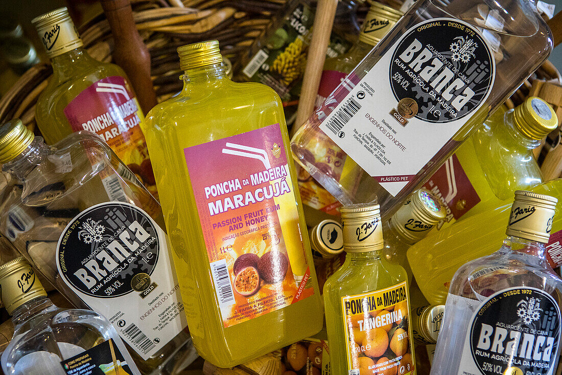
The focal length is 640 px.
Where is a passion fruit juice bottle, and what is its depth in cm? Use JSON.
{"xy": [232, 212], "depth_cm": 48.1}
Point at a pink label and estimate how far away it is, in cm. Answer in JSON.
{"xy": [250, 223], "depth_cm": 48.6}
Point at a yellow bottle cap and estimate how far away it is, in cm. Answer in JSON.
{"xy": [418, 216], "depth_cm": 48.4}
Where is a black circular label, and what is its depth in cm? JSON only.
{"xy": [108, 250], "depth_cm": 48.9}
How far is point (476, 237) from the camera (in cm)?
51.8
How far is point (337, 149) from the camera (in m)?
0.51
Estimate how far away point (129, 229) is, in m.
0.49
